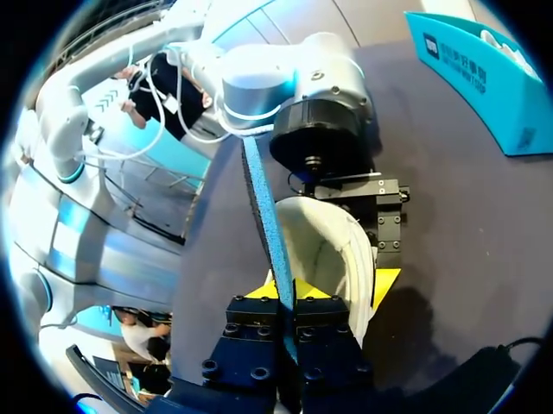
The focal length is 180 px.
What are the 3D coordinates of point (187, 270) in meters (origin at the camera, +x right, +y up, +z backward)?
(-0.224, -0.128, -0.342)

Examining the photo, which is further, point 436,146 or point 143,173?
point 143,173

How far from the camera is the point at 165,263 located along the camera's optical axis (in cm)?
57.8

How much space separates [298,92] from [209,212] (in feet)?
1.01

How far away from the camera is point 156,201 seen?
1703 mm

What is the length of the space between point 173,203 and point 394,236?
2.34 m

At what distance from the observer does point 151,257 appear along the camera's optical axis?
53.5cm

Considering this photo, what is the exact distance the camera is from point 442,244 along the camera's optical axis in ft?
0.44

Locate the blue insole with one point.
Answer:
(263,198)

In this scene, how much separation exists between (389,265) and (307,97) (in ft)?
0.58

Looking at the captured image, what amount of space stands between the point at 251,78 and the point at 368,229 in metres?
0.23

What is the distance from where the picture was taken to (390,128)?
0.733 ft

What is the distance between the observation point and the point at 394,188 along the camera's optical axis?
0.13 metres

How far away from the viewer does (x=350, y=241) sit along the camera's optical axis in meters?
0.10

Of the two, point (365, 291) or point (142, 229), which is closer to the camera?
point (365, 291)

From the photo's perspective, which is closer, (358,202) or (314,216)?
(314,216)

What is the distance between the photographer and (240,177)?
36.9 centimetres

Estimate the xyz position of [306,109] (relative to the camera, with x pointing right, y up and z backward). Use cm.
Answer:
(1.2, 6.8, -10.7)
